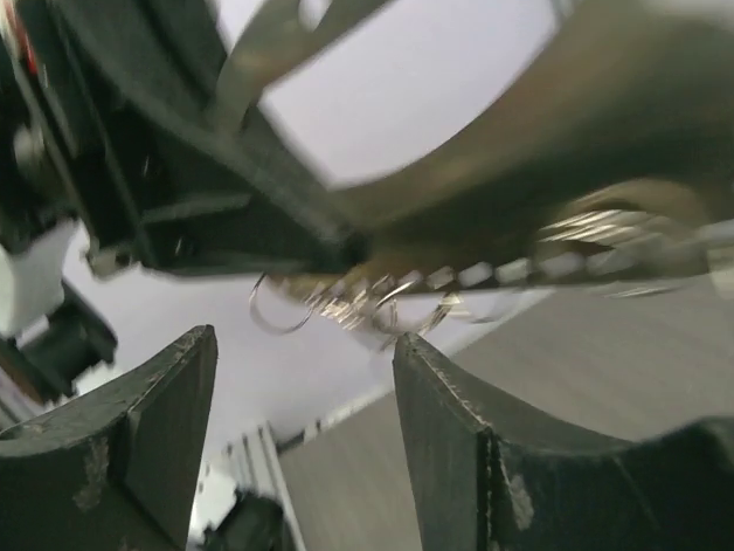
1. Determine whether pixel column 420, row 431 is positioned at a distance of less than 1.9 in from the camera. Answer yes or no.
No.
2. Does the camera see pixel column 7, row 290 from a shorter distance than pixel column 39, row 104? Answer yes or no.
No.
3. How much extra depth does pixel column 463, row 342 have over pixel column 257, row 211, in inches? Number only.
27.4
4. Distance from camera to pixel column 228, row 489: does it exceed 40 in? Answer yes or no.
No.
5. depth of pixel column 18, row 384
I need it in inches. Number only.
16.9
